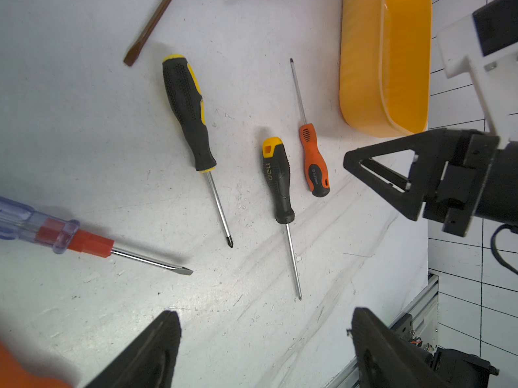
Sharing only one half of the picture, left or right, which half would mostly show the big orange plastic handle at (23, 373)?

left

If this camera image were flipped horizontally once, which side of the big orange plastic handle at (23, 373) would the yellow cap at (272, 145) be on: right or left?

left

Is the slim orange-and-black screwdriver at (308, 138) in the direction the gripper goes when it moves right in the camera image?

yes

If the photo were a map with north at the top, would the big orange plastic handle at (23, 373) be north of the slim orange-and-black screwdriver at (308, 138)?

no

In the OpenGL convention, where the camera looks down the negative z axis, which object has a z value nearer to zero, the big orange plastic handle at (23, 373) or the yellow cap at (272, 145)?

the big orange plastic handle

